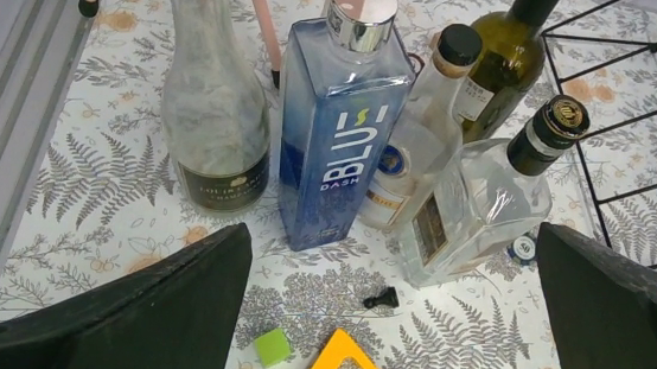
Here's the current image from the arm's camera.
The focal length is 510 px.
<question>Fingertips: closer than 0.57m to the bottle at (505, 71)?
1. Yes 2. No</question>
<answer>1</answer>
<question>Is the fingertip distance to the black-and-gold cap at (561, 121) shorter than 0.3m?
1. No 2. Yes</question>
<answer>2</answer>
